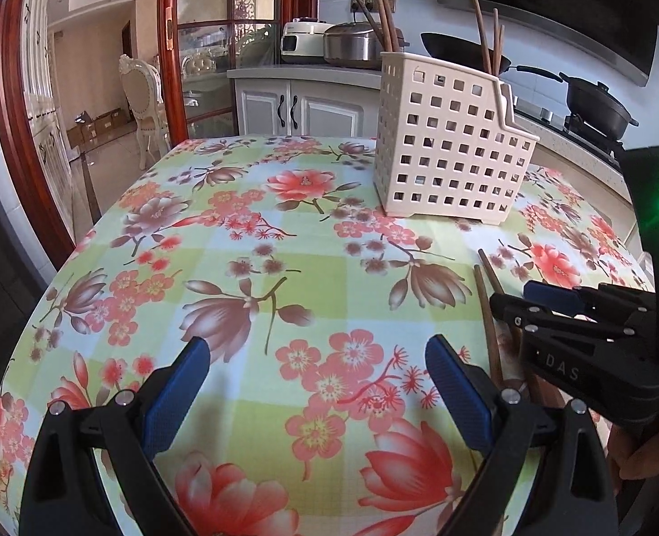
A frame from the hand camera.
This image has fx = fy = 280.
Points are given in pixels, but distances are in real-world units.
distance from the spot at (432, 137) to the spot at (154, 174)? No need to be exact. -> 14 inches
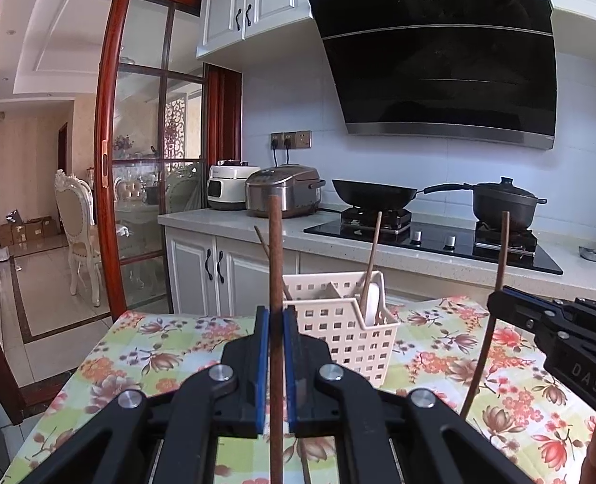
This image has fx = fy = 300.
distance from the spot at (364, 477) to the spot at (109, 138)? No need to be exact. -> 57 inches
